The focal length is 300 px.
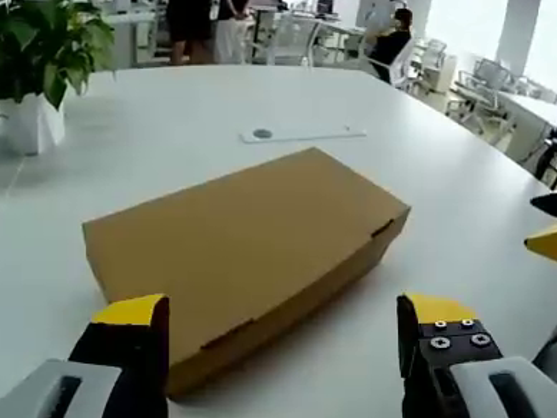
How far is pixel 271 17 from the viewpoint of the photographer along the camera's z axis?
312.7cm

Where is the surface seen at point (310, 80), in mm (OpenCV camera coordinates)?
(109, -440, 978)

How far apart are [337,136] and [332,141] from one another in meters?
0.03

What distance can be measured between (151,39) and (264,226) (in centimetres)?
316.5

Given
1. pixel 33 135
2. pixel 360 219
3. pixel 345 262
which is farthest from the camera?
pixel 33 135

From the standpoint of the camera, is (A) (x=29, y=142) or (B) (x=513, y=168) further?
(B) (x=513, y=168)

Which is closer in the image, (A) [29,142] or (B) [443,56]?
(A) [29,142]

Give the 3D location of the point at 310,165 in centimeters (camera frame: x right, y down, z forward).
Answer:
(3.8, -5.3, 36.7)

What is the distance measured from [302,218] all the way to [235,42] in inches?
111.28

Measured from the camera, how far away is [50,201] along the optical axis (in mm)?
373

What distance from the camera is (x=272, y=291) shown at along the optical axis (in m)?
0.23

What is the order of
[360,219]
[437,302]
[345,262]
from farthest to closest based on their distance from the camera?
[360,219] → [345,262] → [437,302]

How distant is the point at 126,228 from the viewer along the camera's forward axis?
25.1 cm

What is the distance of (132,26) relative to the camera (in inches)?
92.21

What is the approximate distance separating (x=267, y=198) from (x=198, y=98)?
1.812 ft

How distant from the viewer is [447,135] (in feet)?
2.50

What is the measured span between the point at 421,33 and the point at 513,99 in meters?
3.94

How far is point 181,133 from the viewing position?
574mm

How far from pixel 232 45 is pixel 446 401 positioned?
9.968ft

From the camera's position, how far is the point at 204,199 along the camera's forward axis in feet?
0.98

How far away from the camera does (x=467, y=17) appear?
12.379ft

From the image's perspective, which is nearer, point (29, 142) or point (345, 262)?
point (345, 262)

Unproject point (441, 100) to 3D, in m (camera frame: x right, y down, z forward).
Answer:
(2.547, -1.608, 4.003)
